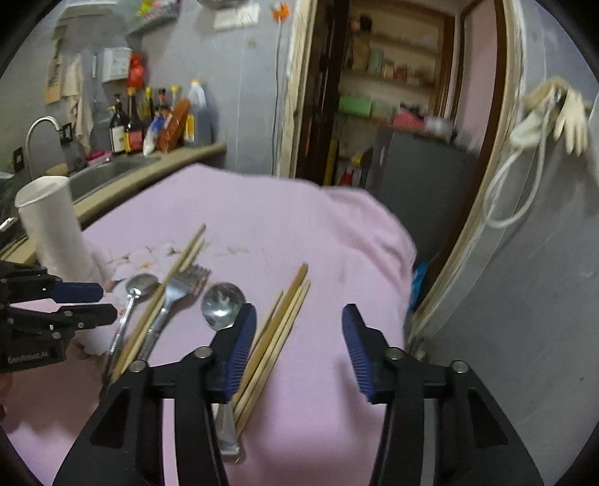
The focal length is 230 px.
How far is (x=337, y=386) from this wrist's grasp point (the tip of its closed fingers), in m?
0.076

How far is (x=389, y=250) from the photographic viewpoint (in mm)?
279

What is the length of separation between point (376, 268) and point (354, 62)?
6.233 feet

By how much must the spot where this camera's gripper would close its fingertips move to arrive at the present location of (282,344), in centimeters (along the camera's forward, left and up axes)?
(4.6, 1.3, -4.1)

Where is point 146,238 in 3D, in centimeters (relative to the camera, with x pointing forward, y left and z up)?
(27.1, 21.0, 1.6)

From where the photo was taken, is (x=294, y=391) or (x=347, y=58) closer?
(x=294, y=391)

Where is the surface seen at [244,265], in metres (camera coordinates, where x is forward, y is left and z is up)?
(0.254, 0.059, -0.018)

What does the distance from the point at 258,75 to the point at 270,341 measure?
762 millimetres

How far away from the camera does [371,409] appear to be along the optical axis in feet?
0.437

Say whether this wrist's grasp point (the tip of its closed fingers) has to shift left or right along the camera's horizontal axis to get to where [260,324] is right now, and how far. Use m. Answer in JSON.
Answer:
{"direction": "left", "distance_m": 0.033}

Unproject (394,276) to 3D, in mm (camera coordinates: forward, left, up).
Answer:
(249, -112, -32)

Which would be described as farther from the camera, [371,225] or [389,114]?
[389,114]

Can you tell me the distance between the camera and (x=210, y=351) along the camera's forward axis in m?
0.077

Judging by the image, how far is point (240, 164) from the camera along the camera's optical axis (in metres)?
0.781

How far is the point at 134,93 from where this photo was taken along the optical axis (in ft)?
1.728

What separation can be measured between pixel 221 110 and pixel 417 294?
3.903 feet

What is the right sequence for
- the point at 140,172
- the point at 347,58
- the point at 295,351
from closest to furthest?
1. the point at 295,351
2. the point at 140,172
3. the point at 347,58

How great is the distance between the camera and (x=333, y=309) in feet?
0.693

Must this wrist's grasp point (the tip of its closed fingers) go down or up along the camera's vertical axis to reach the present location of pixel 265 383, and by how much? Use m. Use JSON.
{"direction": "down", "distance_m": 0.062}

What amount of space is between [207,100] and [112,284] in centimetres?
75.5

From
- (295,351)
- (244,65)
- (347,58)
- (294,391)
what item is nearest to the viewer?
(294,391)

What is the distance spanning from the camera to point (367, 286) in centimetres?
23.7

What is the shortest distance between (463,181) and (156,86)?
1478 millimetres

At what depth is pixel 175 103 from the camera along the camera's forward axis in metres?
0.672

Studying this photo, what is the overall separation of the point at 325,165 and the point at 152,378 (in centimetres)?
162.9

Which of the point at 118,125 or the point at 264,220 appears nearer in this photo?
the point at 264,220

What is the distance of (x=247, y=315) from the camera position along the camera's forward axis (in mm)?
105
